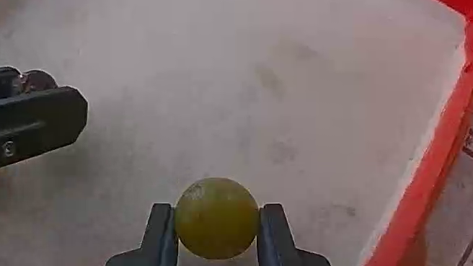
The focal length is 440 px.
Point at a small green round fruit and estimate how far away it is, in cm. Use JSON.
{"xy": [216, 213], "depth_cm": 11.3}
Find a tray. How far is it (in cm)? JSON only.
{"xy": [249, 34], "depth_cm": 17.7}
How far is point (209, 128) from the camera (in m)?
0.16
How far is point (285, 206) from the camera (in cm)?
14.0
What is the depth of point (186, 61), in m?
0.17
